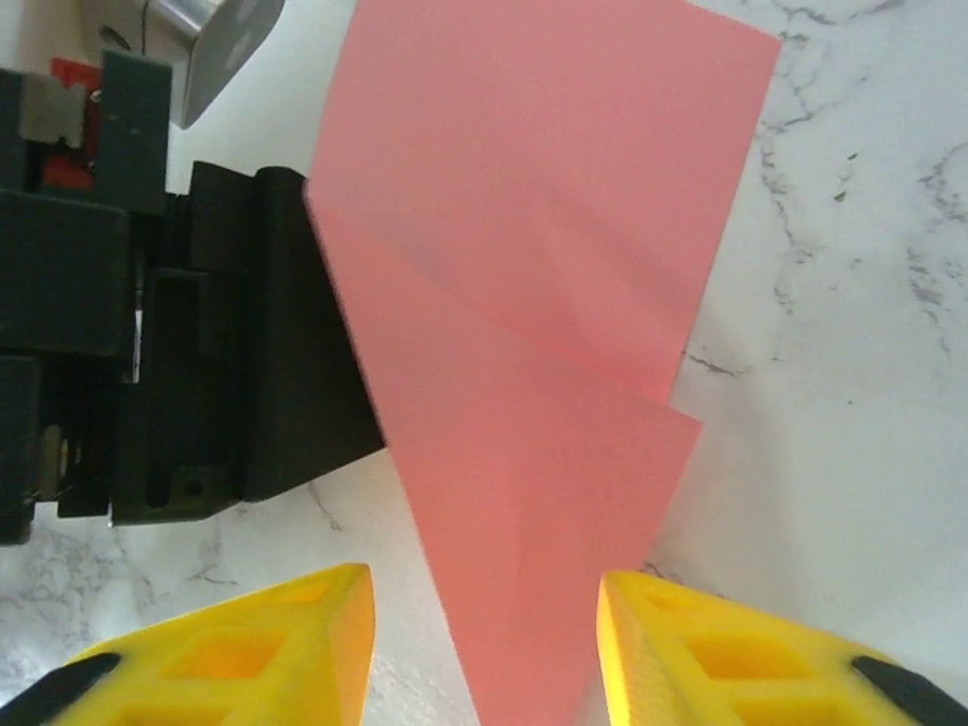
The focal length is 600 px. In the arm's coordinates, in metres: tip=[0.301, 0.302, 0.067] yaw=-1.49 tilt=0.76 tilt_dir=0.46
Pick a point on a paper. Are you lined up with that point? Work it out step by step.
Paper: at (596, 105)
Where the gripper would land if lowered vertically: (554, 577)
Gap right in the picture: about 0.015 m
Gap up in the picture: about 0.120 m
Picture right, in the arm's axes = (cos(yaw), sin(yaw)) = (cos(-1.49), sin(-1.49)) = (0.081, -0.997)
Picture up, in the arm's axes = (-sin(yaw), cos(yaw)) = (0.997, 0.081)
Move = gap right * picture right + gap up * picture up = 0.015 * (0.081, -0.997) + 0.120 * (0.997, 0.081) = (0.121, -0.005) m
Goal = tip + move = (0.301, 0.302) + (0.121, -0.005) = (0.422, 0.297) m
Distance to move = sqrt(0.121^2 + (-0.005)^2) = 0.121 m
Lined up (within 0.02 m)? 0.121 >= 0.02, so no
